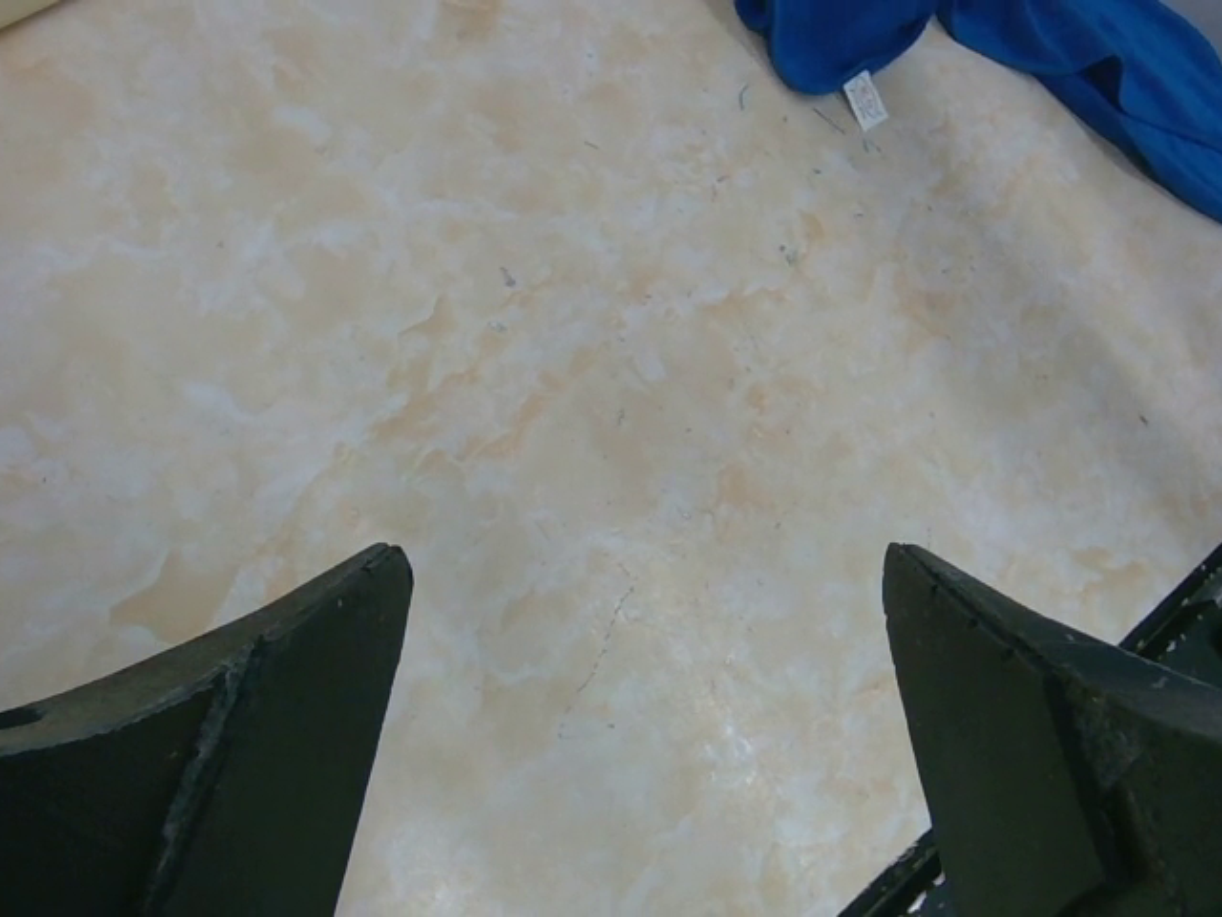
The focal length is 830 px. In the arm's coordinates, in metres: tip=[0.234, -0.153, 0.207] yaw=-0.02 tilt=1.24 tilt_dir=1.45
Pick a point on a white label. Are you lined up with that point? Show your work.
White label: pixel (863, 96)
Where the gripper would land if it went straight down: (495, 674)
Offset right in the picture: about 0.193 m
Offset up in the picture: about 0.342 m
Picture right, in the arm's axes = (cos(yaw), sin(yaw)) = (cos(-0.02), sin(-0.02)) = (1.000, -0.020)
Picture up, in the arm's axes = (-sin(yaw), cos(yaw)) = (0.020, 1.000)
Move = offset right * picture right + offset up * picture up = 0.193 * (1.000, -0.020) + 0.342 * (0.020, 1.000) = (0.200, 0.338) m
Goal = tip + move = (0.234, -0.153) + (0.200, 0.338) = (0.434, 0.185) m
Distance to move = sqrt(0.200^2 + 0.338^2) = 0.393 m
Lined up (within 0.02 m)? 0.393 >= 0.02, so no
